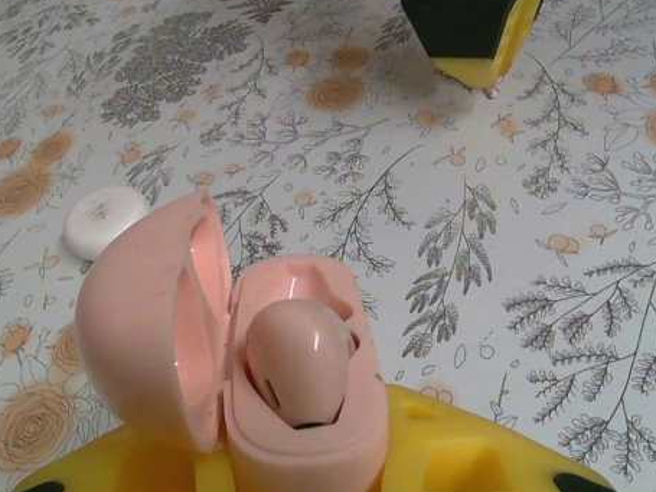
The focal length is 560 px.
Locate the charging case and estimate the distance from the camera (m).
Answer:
(264,455), 0.065 m

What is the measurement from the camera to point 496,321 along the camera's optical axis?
25.2cm

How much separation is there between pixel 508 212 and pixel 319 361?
0.241 m

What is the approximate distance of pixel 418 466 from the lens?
67 millimetres

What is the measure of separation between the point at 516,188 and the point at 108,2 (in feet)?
1.430

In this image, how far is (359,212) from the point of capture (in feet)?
0.995

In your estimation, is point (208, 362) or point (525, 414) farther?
point (525, 414)

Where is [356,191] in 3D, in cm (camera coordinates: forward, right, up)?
(31.4, 1.6, 3.1)

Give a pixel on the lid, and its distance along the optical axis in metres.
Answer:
[142, 318], 0.064 metres

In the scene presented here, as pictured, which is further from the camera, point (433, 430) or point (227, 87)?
point (227, 87)

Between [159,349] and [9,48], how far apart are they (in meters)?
0.545

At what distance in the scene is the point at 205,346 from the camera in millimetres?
70

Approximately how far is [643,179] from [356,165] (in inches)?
5.84

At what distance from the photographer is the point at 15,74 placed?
46.0cm

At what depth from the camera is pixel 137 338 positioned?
6.3 centimetres

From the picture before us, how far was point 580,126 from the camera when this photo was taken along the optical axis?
32.0cm

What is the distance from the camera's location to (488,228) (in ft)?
0.931

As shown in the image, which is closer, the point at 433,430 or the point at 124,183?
the point at 433,430

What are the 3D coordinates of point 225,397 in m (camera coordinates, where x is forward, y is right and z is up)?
(0.071, -0.013, -0.019)
